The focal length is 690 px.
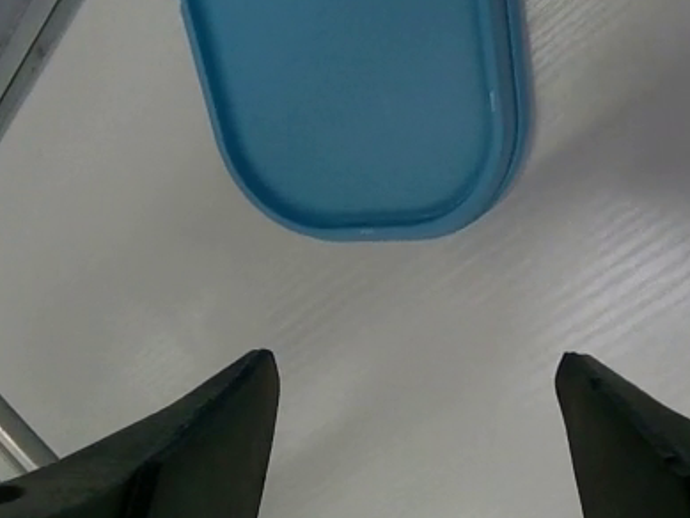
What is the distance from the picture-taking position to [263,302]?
0.259m

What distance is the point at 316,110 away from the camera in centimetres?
21.1

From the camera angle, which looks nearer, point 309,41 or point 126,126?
point 309,41

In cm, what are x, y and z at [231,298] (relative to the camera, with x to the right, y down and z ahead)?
(-4.2, 1.5, 26.6)

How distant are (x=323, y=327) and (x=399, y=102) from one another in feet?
0.296

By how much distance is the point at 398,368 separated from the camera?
0.242 m

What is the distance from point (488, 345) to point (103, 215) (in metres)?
0.157

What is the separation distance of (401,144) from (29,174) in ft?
0.542

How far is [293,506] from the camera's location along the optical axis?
0.297 meters

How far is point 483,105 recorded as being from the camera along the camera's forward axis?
0.610ft

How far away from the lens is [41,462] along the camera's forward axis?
14.67 inches

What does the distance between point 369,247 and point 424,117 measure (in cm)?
5.1

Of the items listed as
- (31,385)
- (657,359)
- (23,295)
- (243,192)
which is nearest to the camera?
(657,359)

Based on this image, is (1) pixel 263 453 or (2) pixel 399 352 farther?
(2) pixel 399 352

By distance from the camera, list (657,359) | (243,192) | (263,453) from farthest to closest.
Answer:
1. (243,192)
2. (657,359)
3. (263,453)

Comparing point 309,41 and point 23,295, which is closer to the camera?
point 309,41

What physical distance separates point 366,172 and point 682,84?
92mm

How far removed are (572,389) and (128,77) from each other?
0.185 m

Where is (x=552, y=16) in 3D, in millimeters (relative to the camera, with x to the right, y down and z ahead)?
(53, -62, 174)

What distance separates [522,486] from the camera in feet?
0.780

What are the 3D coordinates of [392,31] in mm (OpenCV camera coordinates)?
(13, -62, 190)

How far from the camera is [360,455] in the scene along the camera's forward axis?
26.7cm

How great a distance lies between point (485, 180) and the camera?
19.2 centimetres
